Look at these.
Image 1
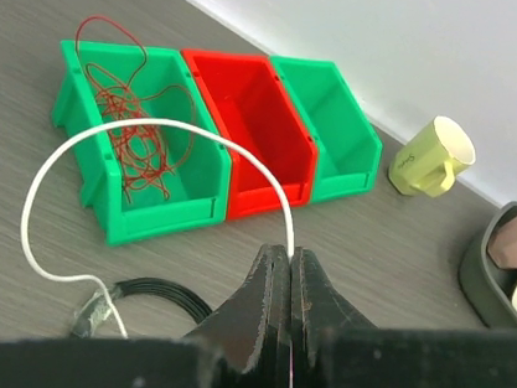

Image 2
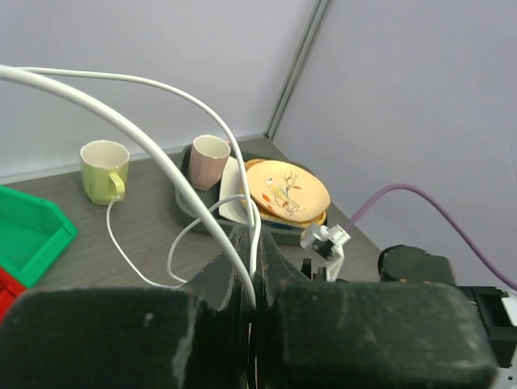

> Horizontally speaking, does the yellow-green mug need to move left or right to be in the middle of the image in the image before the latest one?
Left
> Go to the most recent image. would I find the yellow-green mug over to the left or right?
Left
